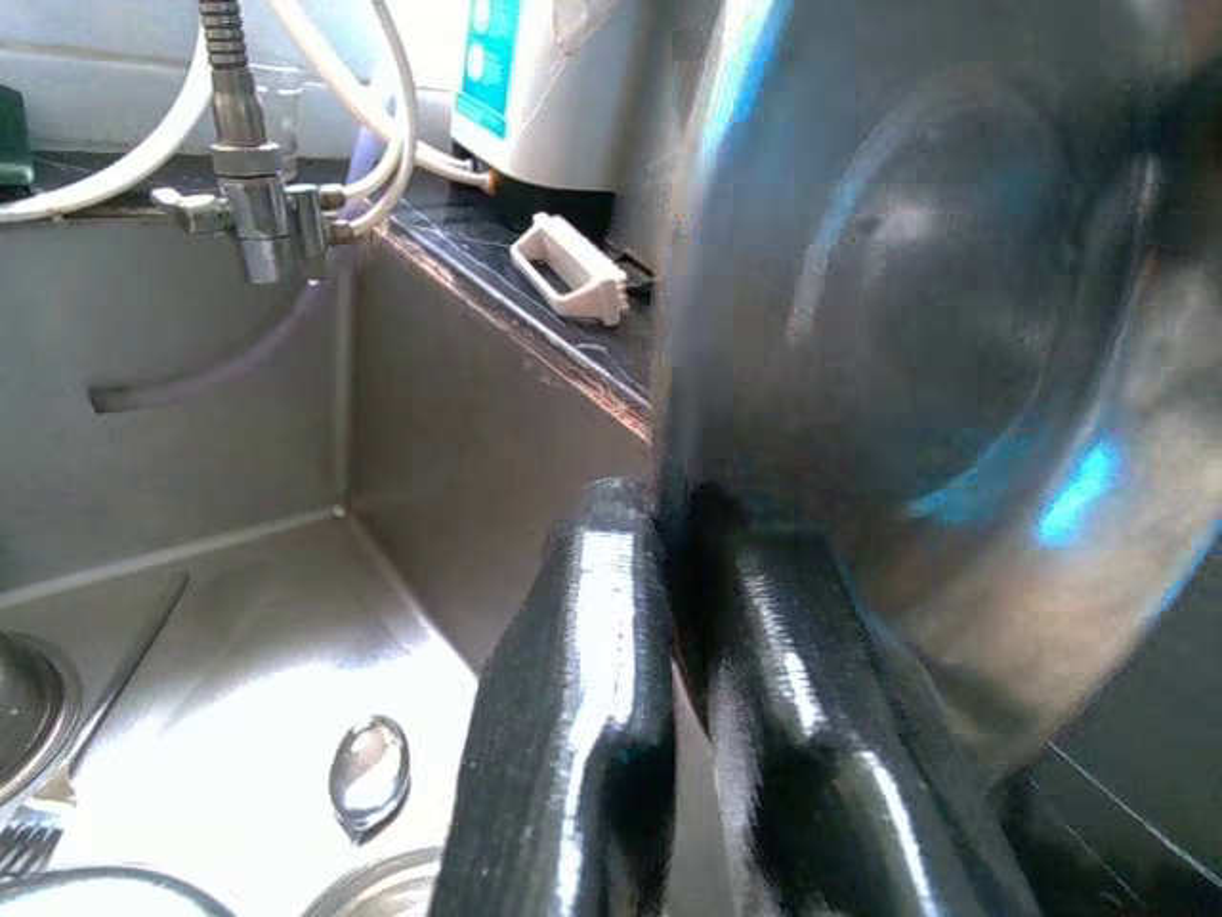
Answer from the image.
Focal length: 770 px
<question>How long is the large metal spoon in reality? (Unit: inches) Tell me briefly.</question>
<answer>2.5 in or so.</answer>
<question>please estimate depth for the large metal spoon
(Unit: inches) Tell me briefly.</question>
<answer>Somewhere near 15.9 in.</answer>
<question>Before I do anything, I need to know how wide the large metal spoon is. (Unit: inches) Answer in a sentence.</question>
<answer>My estimate is 1.5 in.</answer>
